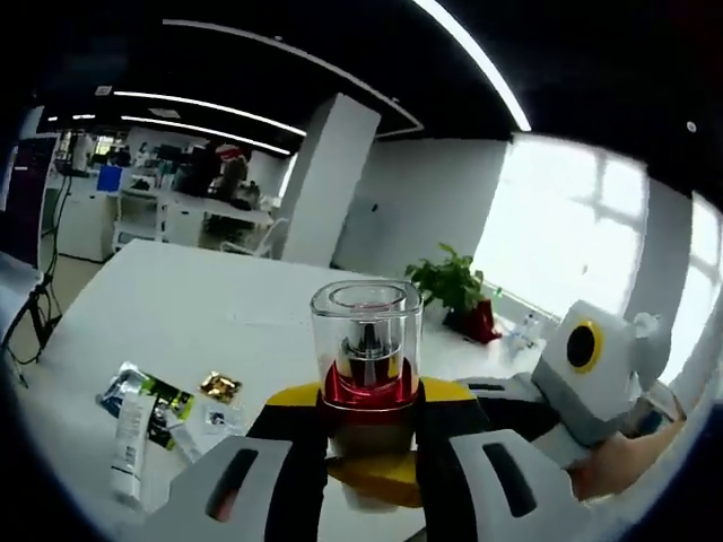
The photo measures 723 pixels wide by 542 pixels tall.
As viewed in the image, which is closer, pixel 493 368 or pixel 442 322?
pixel 493 368

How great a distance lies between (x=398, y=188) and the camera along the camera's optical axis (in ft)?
10.95

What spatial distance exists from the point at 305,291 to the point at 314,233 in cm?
226.7

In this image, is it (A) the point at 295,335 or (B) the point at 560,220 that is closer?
(A) the point at 295,335

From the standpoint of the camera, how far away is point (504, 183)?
2.24 m

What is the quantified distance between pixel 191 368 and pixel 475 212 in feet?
9.11

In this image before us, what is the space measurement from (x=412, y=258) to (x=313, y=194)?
149.1 centimetres

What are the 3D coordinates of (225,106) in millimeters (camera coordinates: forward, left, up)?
(3078, 2617, 3049)

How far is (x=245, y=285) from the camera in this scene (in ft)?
2.49

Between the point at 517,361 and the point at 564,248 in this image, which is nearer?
the point at 517,361

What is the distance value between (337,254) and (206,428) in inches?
154.24

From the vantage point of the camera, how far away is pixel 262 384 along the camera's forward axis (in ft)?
1.26

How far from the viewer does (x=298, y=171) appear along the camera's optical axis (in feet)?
9.33

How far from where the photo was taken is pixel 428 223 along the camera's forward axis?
9.547 feet

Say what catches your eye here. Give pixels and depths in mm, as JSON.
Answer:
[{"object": "white table", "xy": [202, 305], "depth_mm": 530}, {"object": "pump bottle", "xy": [366, 344], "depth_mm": 81}]

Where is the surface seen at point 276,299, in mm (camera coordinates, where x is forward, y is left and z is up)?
(749, 298, -95)

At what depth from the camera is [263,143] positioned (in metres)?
4.42

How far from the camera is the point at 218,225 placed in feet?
7.88
